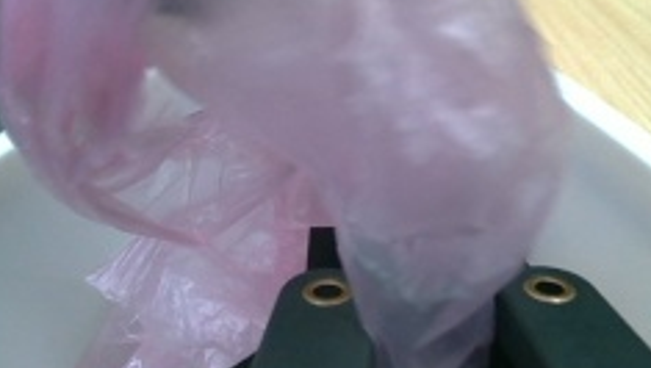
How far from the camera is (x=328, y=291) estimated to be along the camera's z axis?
0.075 m

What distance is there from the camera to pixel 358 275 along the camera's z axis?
0.248 ft

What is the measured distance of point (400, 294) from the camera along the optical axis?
0.241ft

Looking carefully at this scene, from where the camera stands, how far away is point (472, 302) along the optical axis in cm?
7.2

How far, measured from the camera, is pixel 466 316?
0.072m

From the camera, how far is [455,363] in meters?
0.074

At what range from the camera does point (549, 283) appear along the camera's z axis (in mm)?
72

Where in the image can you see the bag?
[319, 59]
